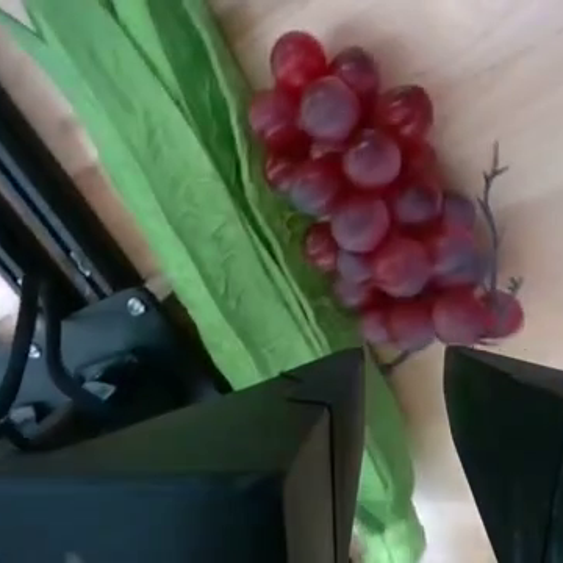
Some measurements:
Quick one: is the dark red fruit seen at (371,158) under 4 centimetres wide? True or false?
true
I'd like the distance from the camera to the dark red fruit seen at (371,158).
15.0 centimetres
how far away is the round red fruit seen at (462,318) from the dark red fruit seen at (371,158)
6.4 centimetres
